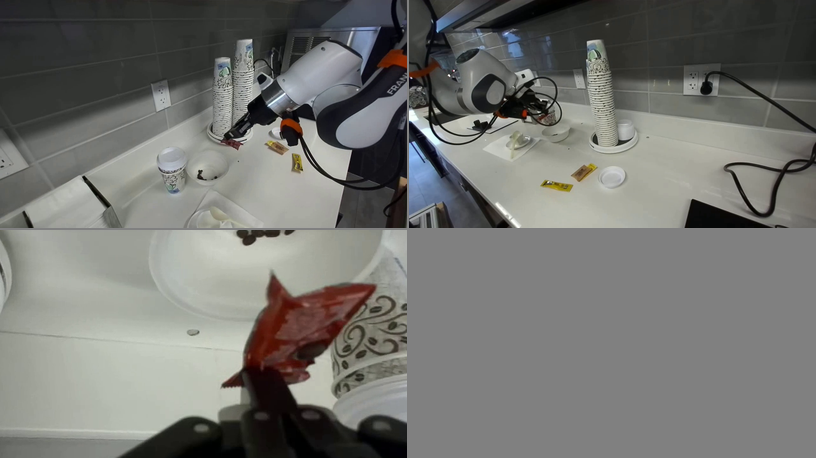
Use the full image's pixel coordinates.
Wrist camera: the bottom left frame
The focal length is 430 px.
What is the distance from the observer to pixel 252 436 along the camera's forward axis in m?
0.11

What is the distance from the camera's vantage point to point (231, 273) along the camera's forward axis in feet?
1.21

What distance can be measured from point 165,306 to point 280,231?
0.14m

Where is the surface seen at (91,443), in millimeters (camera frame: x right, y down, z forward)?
(-111, 99, 421)

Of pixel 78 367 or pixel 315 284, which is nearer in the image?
pixel 315 284

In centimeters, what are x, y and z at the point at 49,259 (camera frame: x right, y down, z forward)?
(-12.7, -6.9, 34.8)

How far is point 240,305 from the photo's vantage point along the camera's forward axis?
0.37 meters

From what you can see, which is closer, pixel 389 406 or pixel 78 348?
pixel 389 406

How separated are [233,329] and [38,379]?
0.686 ft

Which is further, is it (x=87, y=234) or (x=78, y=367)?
(x=78, y=367)

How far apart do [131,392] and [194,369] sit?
0.267ft

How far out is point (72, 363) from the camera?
0.44 m

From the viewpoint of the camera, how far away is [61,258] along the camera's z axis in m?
0.35

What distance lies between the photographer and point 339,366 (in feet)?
1.09

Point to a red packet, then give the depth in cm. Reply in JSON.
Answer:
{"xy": [301, 324], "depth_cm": 14.9}

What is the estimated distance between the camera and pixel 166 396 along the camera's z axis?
462 mm

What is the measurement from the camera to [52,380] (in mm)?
429

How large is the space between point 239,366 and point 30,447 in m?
0.24
